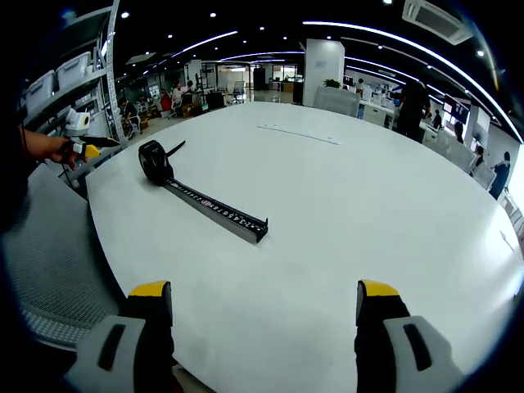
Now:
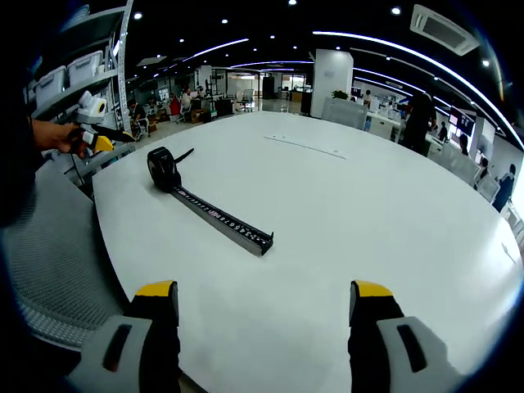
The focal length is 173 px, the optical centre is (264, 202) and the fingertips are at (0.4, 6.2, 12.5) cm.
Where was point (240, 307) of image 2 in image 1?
[237, 299]
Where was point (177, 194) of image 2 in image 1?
[170, 186]
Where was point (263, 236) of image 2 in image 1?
[257, 223]
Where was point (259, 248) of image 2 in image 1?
[254, 235]
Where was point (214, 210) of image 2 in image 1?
[207, 200]
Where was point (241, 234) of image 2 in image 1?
[235, 222]
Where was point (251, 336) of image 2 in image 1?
[250, 329]
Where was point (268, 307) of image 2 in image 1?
[266, 298]
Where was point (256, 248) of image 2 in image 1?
[251, 235]
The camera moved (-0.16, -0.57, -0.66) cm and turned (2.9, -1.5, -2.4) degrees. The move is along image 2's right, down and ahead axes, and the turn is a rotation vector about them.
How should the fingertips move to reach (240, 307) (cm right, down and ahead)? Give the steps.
Same point in image 1: (237, 299)
Lens distortion: too large to triangulate
Estimated depth ≈ 15.8 cm
Right of the camera ≈ -2.6 cm
Down from the camera ≈ 11.1 cm
From the fingertips = (right, down, depth) − fingertips = (-2.6, 11.1, 15.8) − (0.4, 6.2, 12.5) = (-3.0, 4.9, 3.3) cm
Would the fingertips close on that exact spot? no
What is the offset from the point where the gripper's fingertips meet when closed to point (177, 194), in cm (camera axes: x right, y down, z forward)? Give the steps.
Same point in image 1: (170, 186)
Lens distortion: too large to triangulate
Estimated depth ≈ 30.3 cm
Right of the camera ≈ -16.8 cm
Down from the camera ≈ -1.6 cm
From the fingertips = (right, down, depth) − fingertips = (-16.8, -1.6, 30.3) − (0.4, 6.2, 12.5) = (-17.2, -7.8, 17.8) cm
Would the fingertips close on that exact spot? no
